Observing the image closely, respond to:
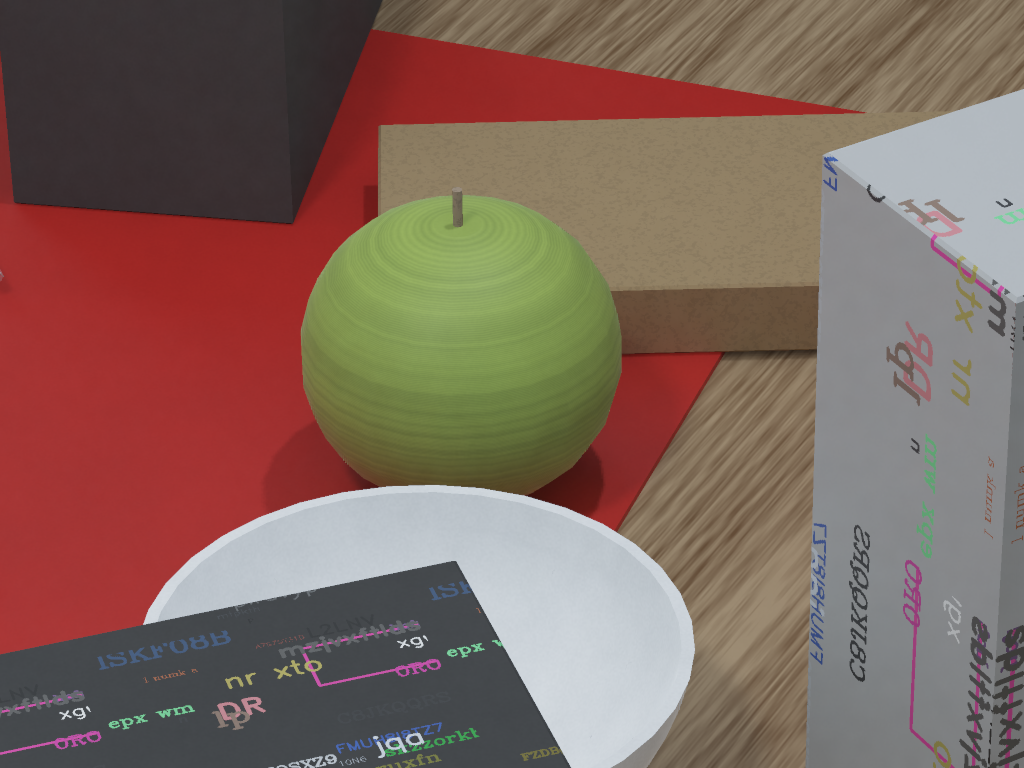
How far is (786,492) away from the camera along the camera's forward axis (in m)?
1.137

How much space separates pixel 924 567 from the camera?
3.037ft

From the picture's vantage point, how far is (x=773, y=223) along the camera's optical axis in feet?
3.947

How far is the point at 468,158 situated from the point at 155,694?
501 millimetres

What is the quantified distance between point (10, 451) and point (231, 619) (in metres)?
0.397

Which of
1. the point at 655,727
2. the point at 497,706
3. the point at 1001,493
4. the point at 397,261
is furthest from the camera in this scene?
the point at 397,261

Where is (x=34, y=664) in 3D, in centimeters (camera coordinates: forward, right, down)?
(75.7, -8.2, 4.8)

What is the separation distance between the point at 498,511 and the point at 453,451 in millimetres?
37

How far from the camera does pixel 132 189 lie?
1.250 metres

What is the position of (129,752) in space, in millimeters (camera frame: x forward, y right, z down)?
(736, -64, 61)

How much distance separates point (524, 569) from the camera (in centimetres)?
105.9

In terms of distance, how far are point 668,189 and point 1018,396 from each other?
0.352 m

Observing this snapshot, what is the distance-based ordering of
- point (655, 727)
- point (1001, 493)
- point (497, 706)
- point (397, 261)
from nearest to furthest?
point (497, 706)
point (1001, 493)
point (655, 727)
point (397, 261)

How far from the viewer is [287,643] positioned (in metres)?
0.761

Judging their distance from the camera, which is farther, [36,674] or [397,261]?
[397,261]

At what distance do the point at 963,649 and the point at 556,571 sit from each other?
0.517ft

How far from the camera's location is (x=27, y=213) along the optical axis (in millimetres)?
1255

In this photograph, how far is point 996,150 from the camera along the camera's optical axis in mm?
911

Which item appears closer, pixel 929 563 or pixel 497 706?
pixel 497 706

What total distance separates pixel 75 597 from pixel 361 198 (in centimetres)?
20.2

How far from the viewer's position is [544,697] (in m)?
1.050

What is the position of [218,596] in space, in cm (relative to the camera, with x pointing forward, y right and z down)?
(104.3, -6.9, 5.0)

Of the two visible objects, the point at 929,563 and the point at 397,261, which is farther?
the point at 397,261
